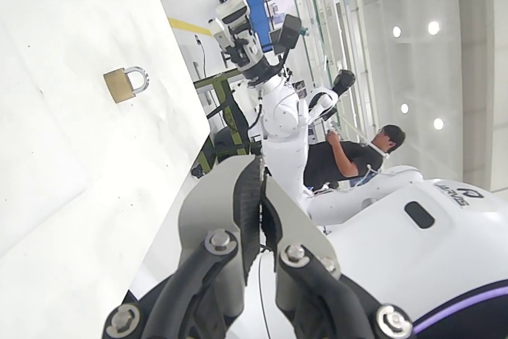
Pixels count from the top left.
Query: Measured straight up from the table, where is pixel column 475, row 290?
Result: Around 40.8 cm
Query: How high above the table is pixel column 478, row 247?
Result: Around 43.2 cm
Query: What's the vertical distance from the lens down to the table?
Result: Around 24.4 cm
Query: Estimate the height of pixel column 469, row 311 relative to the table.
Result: Around 39.7 cm
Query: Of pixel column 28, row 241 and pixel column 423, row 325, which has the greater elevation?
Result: Pixel column 423, row 325
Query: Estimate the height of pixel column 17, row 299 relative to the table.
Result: Around 0.0 cm
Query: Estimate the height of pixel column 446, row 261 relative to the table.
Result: Around 39.2 cm
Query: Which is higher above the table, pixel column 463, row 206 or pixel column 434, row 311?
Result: Pixel column 463, row 206
